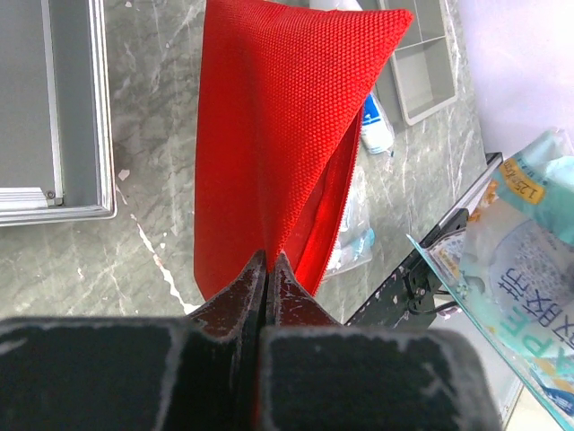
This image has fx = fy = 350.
**Question:** How far are the spot at (307,56) and the spot at (348,290) from each other?
Options: 0.75 m | 0.34 m | 3.61 m | 1.65 m
**Answer:** 0.34 m

**Question:** Can you estimate how far the spot at (273,104) is from the spot at (526,52)?
Options: 0.08 m | 0.16 m | 0.33 m | 0.66 m
**Answer:** 0.66 m

**Question:** Need the farther of the spot at (186,65) and the spot at (335,14) from the camera.
Options: the spot at (335,14) | the spot at (186,65)
**Answer:** the spot at (186,65)

**Question:** I want the depth gap: how far behind the spot at (273,104) is the spot at (526,52)?
Options: 0.46 m | 0.21 m
**Answer:** 0.46 m

**Question:** What's the depth to the spot at (307,56)?
Options: 0.10 m | 0.06 m
**Answer:** 0.10 m

